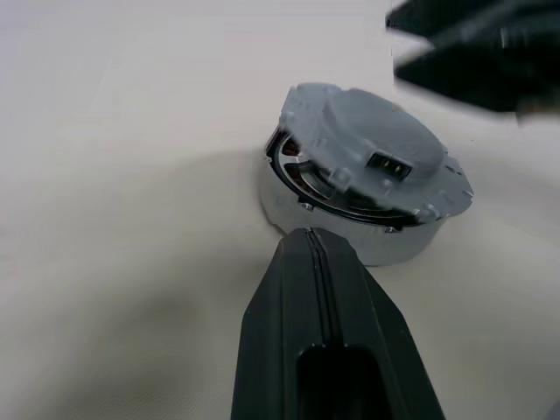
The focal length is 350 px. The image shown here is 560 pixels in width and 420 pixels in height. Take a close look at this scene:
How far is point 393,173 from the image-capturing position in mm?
129

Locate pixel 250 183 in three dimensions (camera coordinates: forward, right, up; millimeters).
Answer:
(176, -15, 14)

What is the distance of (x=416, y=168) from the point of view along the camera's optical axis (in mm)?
129

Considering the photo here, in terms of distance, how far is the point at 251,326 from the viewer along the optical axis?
0.063 metres

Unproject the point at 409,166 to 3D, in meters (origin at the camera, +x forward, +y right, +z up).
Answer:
(0.126, 0.047, 0.016)

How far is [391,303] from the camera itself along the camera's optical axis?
0.066 m

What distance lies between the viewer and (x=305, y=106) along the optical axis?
142mm

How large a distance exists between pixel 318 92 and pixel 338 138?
3.0 centimetres

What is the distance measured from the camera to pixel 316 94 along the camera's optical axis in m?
0.148

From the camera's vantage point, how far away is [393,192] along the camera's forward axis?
0.130 meters

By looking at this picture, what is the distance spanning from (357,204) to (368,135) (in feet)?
0.087

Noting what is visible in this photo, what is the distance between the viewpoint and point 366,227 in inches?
5.22

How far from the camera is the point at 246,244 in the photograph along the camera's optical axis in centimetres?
14.9

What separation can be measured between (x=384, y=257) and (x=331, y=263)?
0.272 feet

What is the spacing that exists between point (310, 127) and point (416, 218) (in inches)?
2.18

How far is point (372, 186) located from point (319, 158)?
2.2 cm

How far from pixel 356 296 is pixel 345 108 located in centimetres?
9.4

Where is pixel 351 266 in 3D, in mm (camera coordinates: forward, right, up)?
(71, 15, -12)
